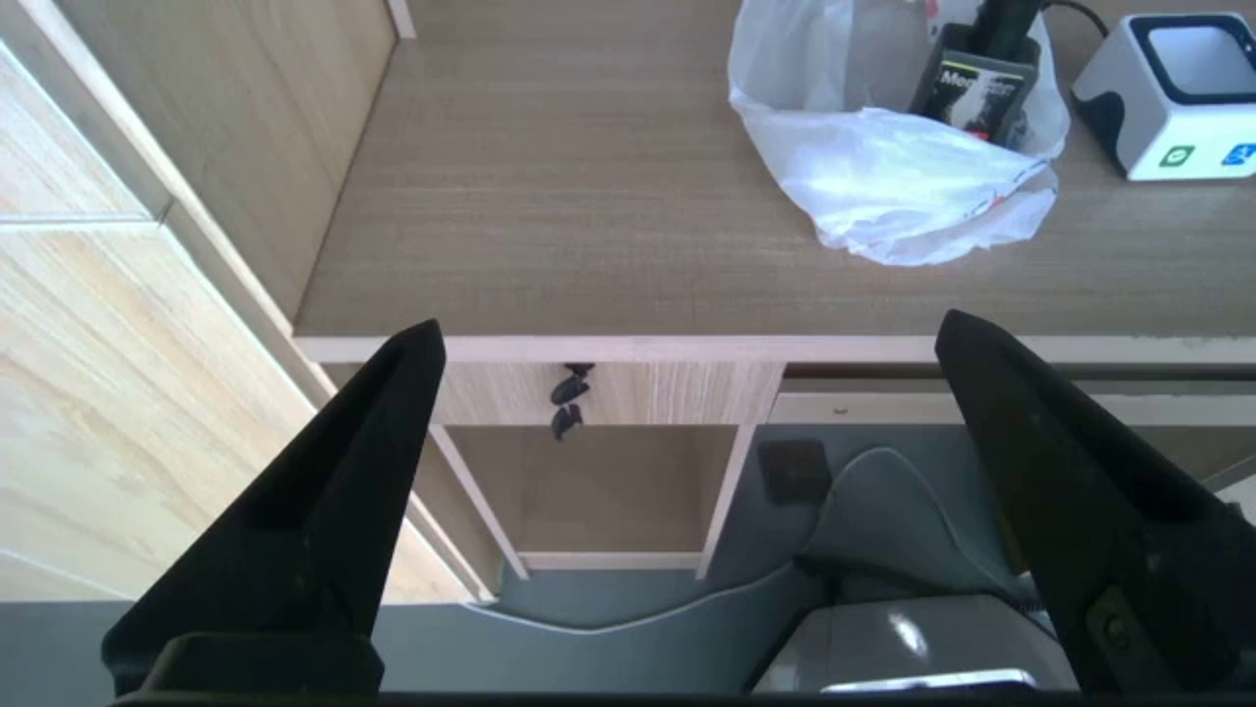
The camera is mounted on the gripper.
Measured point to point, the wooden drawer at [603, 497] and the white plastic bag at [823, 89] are twenty-six inches apart.
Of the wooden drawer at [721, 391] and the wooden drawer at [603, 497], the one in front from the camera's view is the wooden drawer at [721, 391].
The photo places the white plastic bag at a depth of nineteen inches.
